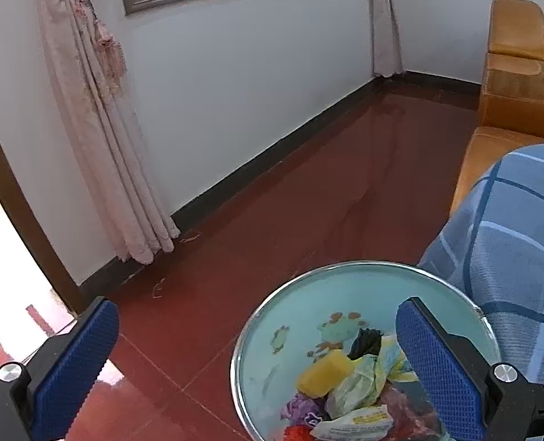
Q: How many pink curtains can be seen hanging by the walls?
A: Two pink curtains can be seen.
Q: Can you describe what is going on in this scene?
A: A gripper with two dark blue pads is held over a round, pale green container with crumpled wrappers and a yellow object inside. The container is on a shiny reddish-brown tiled floor, next to a blue plaid cloth. Pale pink curtains hang by the light-coloured walls, and a tan seat or piece of furniture is at the upper right.
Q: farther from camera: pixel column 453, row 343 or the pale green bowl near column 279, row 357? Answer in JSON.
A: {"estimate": "pale green bowl near column 279, row 357"}
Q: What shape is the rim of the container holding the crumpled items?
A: Round, like a circle.
